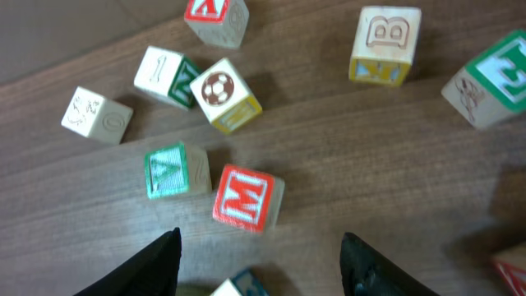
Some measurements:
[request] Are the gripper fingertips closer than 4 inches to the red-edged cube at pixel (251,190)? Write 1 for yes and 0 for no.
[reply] 1
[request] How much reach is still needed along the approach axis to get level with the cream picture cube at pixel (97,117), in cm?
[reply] 10 centimeters.
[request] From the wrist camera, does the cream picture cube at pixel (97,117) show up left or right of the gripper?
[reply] I'd say left.
